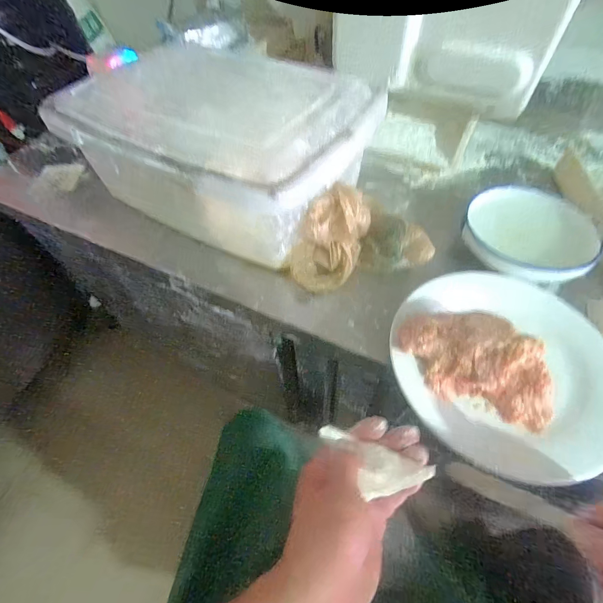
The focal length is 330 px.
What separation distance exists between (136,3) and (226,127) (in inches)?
51.20

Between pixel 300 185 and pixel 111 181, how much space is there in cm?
32.8

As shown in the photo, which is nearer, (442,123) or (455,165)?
(455,165)

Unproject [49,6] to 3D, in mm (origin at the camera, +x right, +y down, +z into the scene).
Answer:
(-487, -570, 637)

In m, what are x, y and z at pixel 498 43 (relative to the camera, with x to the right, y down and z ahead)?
(0.258, -0.339, 0.433)

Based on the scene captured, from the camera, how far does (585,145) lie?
1.920 ft

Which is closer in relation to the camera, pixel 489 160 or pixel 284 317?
pixel 284 317

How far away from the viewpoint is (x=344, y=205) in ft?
1.29

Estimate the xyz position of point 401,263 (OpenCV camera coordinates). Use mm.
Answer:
(125, -47, 410)

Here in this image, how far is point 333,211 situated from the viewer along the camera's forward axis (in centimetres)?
40.5

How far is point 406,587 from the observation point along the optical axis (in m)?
0.32

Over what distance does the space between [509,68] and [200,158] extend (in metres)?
0.43

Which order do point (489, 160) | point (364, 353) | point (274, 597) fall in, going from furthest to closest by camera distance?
point (489, 160) > point (364, 353) > point (274, 597)

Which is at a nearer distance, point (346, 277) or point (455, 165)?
point (346, 277)

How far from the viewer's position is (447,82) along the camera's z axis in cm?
49.8

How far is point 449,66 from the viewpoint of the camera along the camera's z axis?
1.565 ft

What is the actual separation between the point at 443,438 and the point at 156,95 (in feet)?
1.67

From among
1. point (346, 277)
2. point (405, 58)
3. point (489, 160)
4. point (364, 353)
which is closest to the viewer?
point (364, 353)

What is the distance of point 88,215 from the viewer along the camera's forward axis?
0.56m

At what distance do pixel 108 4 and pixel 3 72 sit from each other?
71.9cm

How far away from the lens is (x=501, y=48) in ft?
1.43

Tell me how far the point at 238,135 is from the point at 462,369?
33.8cm

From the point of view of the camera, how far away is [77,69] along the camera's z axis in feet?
2.20
